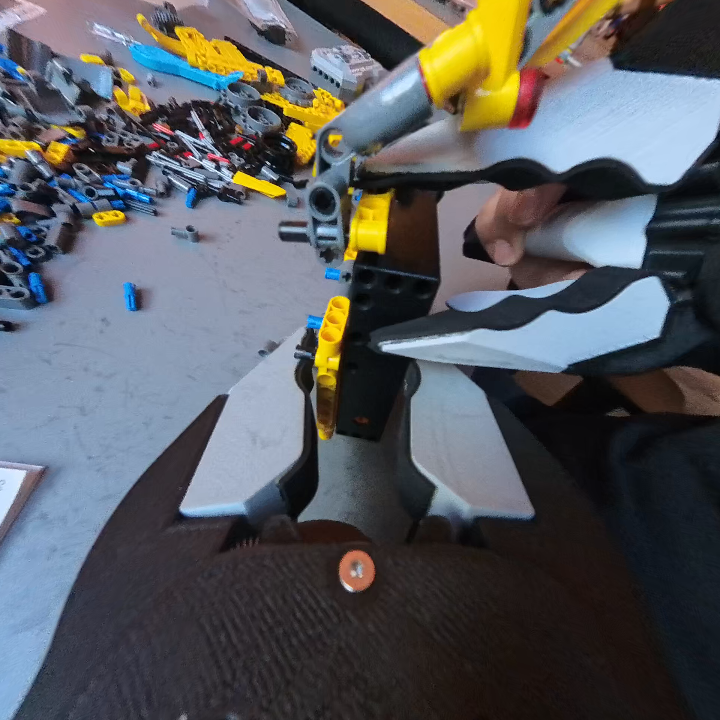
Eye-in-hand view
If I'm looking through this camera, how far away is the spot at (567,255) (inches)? Approx. 4.9 in.
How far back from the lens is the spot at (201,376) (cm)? Approx. 16.1 cm.
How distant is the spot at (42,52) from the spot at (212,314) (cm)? Approx. 23.9 cm.
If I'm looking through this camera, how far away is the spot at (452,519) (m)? Approx. 0.064 m.
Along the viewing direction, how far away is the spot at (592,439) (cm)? Approx. 22.6 cm.
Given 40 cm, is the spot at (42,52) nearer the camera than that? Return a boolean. True
